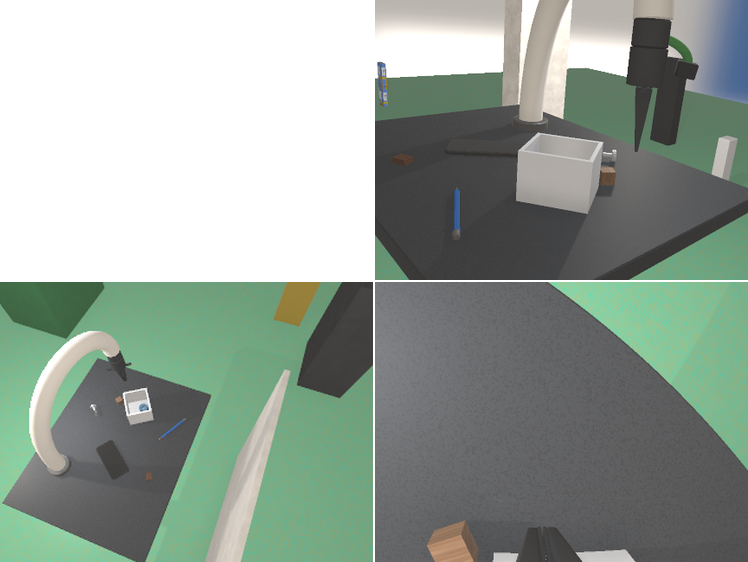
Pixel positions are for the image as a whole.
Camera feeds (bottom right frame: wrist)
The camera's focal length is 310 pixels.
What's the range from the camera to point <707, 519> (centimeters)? Approx. 23.9 centimeters.
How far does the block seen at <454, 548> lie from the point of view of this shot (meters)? Approx. 0.176 meters.
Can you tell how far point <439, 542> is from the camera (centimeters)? Approx. 17.4 centimeters.
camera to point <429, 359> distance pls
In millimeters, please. Approx. 188 millimeters.
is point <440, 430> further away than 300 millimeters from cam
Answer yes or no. No.
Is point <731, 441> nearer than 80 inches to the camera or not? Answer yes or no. Yes.
